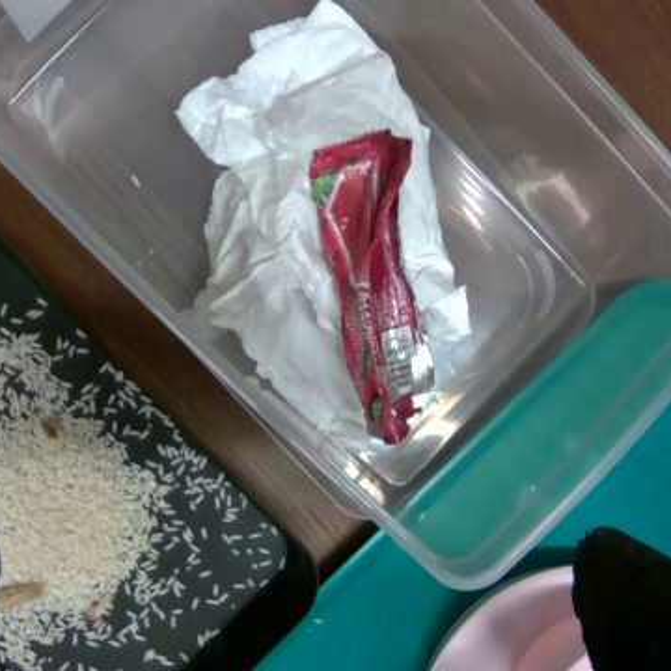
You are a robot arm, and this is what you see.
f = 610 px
Along the gripper's pointing direction, how far is the fingertip plane from the white napkin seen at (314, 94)?
a. 24 centimeters
b. 88 centimeters
c. 13 centimeters
d. 46 centimeters

a.

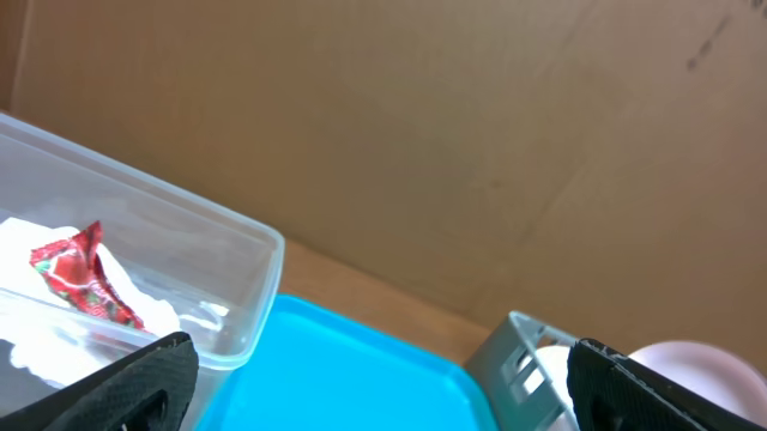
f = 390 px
Along the gripper's pointing direction, how far is the fingertip plane from the red sauce packet?
a. 27 centimeters
b. 17 centimeters
c. 11 centimeters

b.

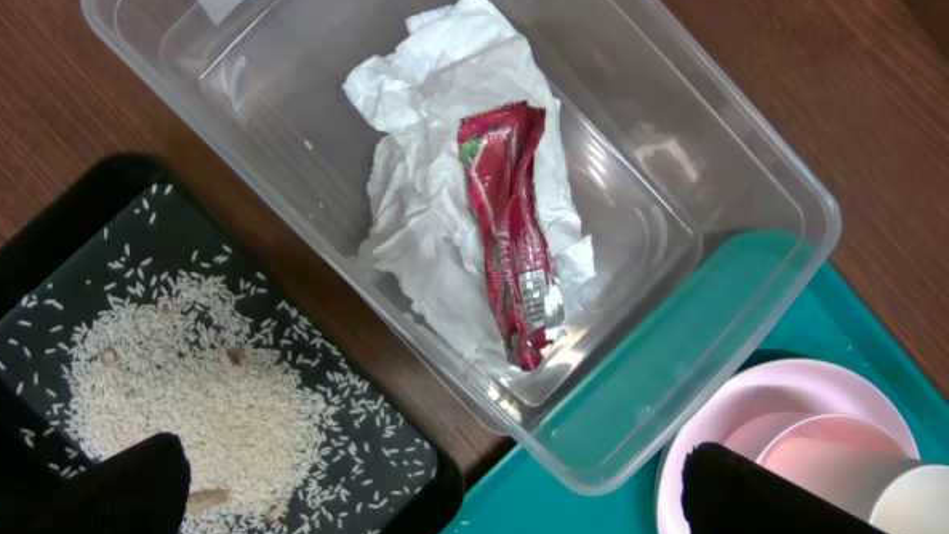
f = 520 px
Along the gripper's pointing direction, how far is the fingertip plane from the black tray seen at (15, 384)?
a. 17 centimeters
b. 9 centimeters

a.

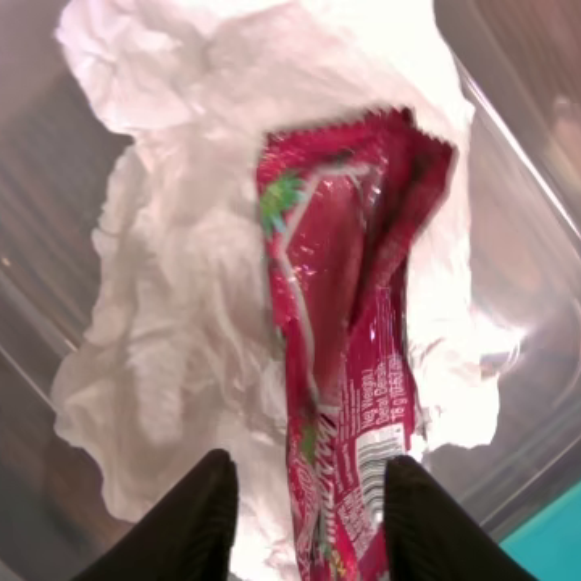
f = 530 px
Along the gripper's pointing direction, how far is the fingertip plane from the red sauce packet?
a. 4 centimeters
b. 5 centimeters

b.

